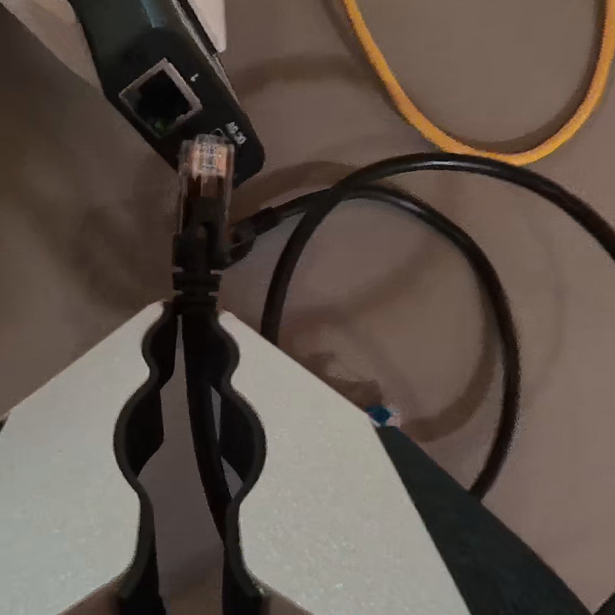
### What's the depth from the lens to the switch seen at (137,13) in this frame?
126 millimetres

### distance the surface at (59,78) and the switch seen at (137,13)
130 millimetres

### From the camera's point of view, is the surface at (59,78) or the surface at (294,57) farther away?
The surface at (294,57)

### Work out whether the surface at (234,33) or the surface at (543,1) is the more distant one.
The surface at (543,1)

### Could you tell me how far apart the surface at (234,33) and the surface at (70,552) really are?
246 millimetres

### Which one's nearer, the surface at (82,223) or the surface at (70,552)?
The surface at (70,552)

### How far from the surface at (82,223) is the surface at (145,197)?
27 millimetres

